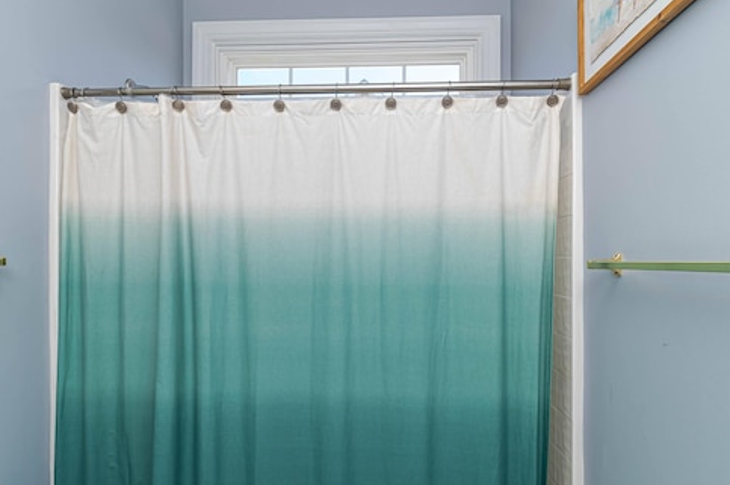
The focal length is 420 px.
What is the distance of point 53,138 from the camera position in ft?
4.04

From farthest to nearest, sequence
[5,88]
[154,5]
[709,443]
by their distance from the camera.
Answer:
[154,5], [5,88], [709,443]

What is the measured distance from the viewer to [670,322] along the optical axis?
0.76 meters

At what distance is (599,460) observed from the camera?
102 centimetres

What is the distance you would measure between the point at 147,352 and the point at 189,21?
1.57 metres

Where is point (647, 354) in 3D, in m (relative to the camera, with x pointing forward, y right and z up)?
(0.83, 0.56, -0.22)

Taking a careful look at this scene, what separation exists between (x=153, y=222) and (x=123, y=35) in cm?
78

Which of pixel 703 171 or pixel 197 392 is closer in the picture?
pixel 703 171

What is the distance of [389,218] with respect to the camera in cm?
124

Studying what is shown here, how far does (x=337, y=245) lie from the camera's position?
1242mm

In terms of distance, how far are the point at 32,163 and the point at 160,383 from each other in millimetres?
706

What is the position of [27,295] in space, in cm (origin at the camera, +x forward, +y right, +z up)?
(114, -93, -15)

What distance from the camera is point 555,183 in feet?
3.98

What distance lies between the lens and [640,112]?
2.91ft

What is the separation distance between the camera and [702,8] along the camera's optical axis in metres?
0.70

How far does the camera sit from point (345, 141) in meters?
1.25

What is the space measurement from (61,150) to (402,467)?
1377mm

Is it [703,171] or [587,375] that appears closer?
[703,171]

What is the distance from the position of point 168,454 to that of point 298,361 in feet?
1.50

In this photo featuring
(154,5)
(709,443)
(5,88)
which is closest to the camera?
(709,443)

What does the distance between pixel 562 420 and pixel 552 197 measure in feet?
2.09

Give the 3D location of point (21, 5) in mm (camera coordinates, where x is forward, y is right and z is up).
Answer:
(1119, -890, 610)

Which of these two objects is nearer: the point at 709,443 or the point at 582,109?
the point at 709,443
